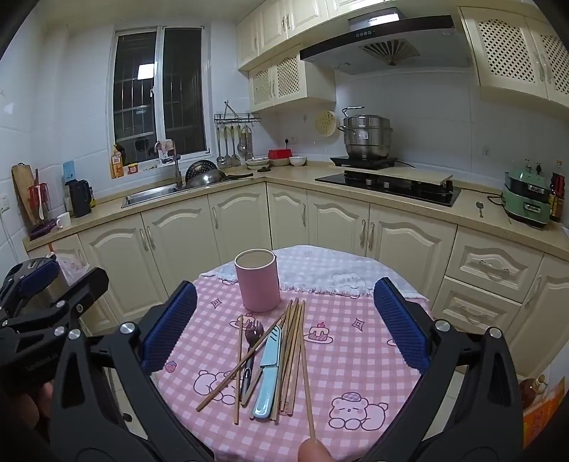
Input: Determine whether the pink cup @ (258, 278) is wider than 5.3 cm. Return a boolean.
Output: True
